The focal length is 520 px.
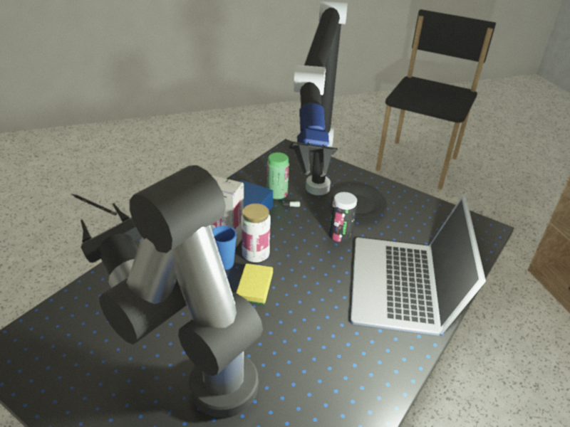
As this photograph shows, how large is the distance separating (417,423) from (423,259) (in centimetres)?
77.6

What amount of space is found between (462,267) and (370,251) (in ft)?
0.925

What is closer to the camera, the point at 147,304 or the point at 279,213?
the point at 147,304

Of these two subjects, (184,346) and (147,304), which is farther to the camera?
(184,346)

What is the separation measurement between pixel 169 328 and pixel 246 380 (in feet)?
0.810

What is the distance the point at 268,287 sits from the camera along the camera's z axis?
1306 millimetres

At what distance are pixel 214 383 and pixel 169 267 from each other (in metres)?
0.280

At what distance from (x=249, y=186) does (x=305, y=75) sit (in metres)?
0.527

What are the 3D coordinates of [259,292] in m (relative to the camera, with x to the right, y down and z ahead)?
(-0.062, 0.193, 1.263)

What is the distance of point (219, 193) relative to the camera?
0.857 m

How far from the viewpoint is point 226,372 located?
0.986 metres

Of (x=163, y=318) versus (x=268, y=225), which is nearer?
(x=163, y=318)

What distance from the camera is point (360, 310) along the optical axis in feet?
4.090

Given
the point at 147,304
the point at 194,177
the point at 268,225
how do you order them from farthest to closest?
1. the point at 268,225
2. the point at 147,304
3. the point at 194,177

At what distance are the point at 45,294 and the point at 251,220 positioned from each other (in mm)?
1405

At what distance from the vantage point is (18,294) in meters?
2.257

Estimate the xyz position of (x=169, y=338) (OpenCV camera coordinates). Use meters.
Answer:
(-0.262, 0.283, 1.176)

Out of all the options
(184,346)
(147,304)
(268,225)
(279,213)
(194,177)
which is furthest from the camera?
(279,213)

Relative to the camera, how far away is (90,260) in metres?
1.027

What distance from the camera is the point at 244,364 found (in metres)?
1.086

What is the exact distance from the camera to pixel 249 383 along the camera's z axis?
1052mm

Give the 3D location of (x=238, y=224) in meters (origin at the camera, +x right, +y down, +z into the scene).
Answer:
(-0.126, 0.030, 1.398)

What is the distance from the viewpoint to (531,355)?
2.101m
